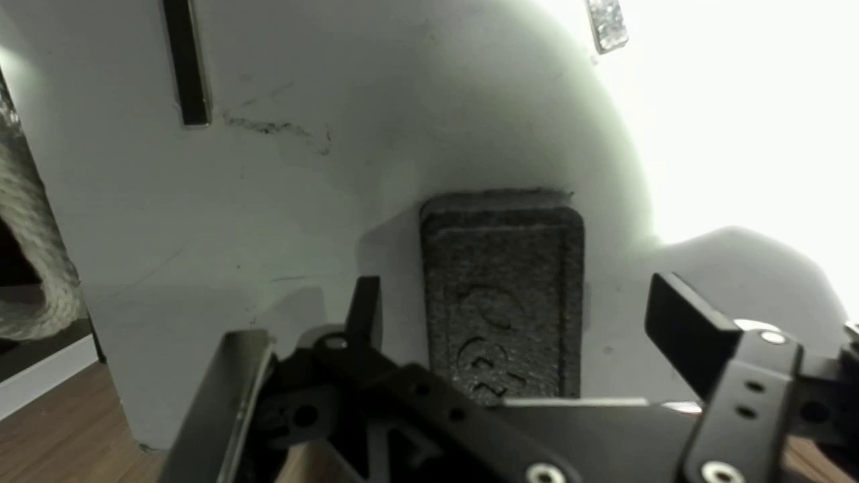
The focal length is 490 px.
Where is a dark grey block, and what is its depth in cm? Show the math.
Pixel: (502, 237)
Endpoints: (425, 297), (581, 297)
Apparent size = 581 - 425 = 156 px
True size ≈ 4.6 cm
Distance = focal length · true size / apparent size = 490 · 4.6 / 156 = 14.4 cm
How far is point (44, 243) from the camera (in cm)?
21.9
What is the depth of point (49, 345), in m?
1.087
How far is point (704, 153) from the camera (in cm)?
16.5
